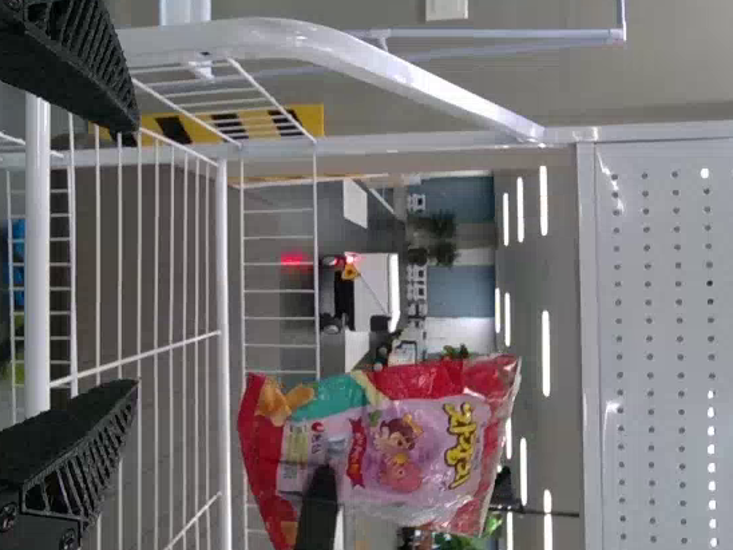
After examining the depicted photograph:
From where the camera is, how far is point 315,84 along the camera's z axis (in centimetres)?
155.0

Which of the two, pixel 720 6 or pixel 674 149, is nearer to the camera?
pixel 674 149

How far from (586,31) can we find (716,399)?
1024 millimetres

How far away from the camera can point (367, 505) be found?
42.1 centimetres

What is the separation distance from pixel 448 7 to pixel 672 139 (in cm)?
119.0

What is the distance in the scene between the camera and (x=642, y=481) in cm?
47.9

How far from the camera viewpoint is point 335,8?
152.2cm

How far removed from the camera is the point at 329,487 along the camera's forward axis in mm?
404

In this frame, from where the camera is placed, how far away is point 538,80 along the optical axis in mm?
1441

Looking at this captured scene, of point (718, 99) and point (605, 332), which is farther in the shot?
point (718, 99)

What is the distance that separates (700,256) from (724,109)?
124.1 centimetres

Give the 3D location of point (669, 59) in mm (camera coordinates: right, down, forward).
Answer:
(803, -573, 1394)

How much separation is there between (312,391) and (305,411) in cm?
1.7

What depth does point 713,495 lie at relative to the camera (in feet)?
1.55

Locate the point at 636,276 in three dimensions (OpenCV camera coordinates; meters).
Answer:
(0.239, 0.001, 0.475)

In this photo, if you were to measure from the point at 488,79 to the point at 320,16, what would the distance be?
53.3 cm

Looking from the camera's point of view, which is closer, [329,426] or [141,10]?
[329,426]

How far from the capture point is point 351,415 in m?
0.41

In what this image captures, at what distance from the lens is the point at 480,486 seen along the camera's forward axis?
0.45m

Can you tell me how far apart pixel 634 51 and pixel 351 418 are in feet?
4.67

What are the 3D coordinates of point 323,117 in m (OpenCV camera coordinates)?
(-0.129, -0.469, 1.538)
